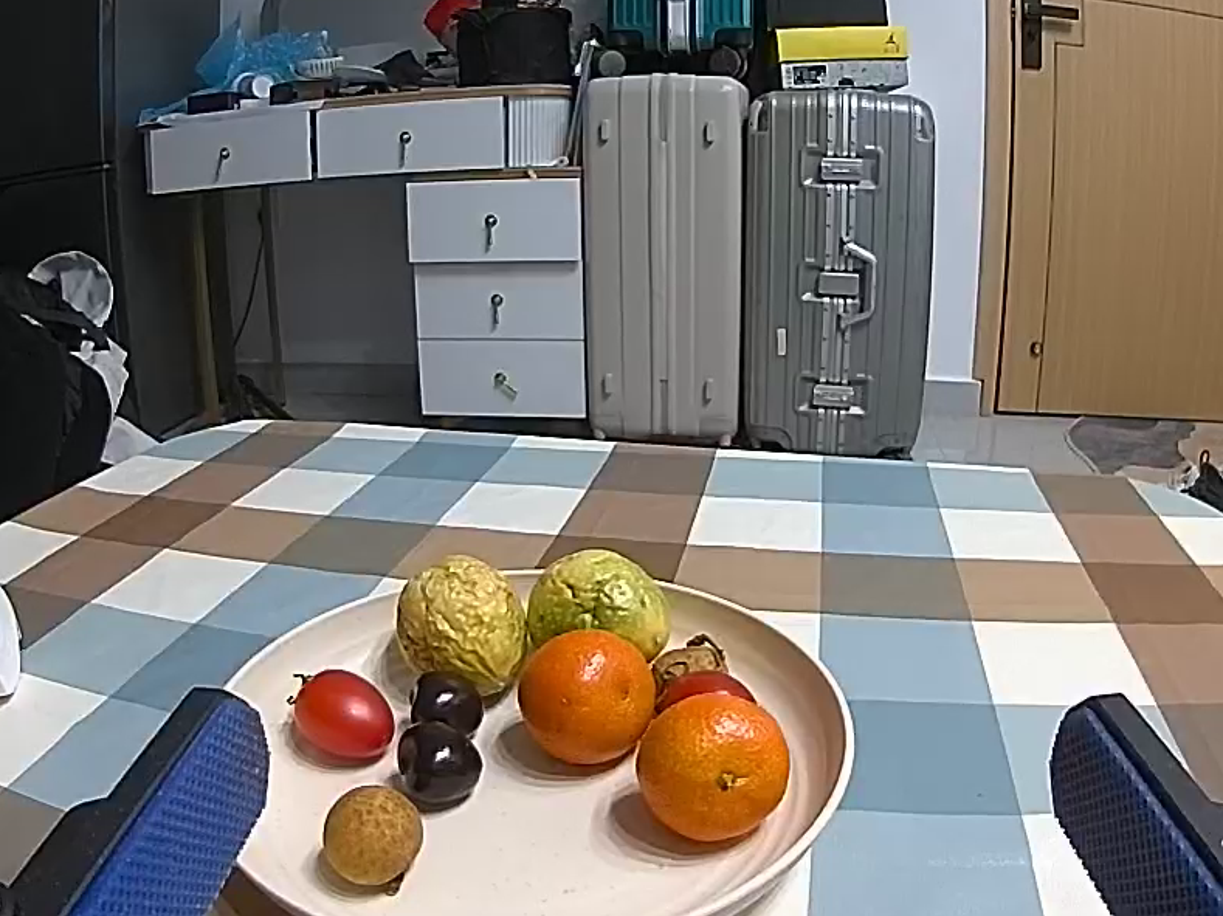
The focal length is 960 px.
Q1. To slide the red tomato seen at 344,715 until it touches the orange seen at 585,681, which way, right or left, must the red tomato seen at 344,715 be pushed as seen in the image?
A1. right

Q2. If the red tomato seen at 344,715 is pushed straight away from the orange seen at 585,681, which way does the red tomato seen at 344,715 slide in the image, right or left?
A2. left

